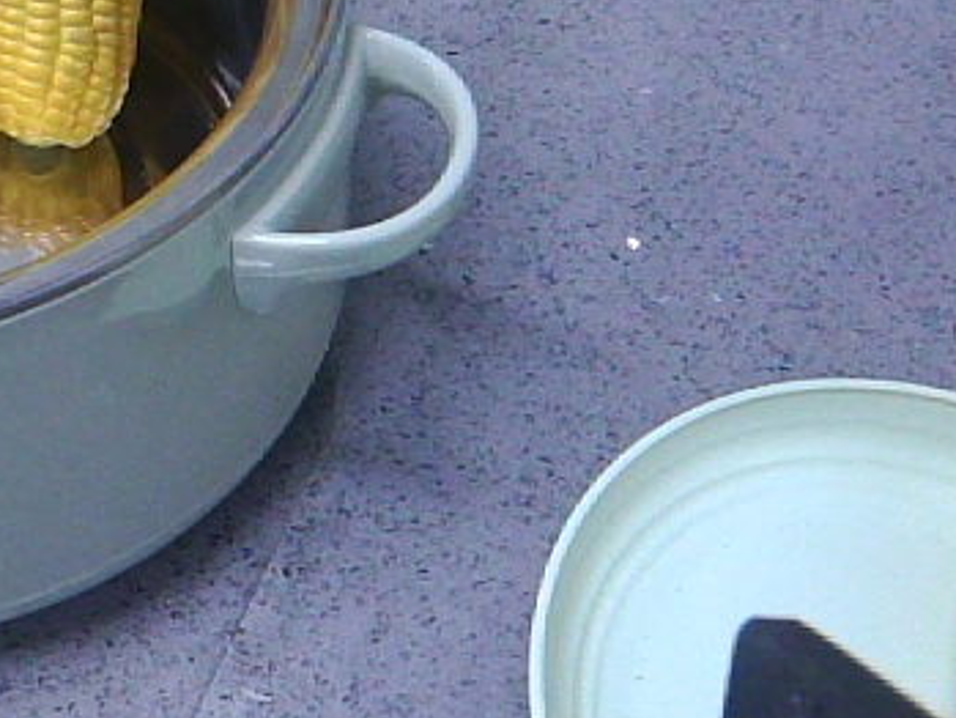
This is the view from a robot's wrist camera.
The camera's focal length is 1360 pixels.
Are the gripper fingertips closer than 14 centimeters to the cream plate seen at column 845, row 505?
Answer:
no
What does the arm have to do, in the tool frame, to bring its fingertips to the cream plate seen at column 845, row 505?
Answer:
14.5 centimeters right, 9.7 centimeters down and 23.2 centimeters forward
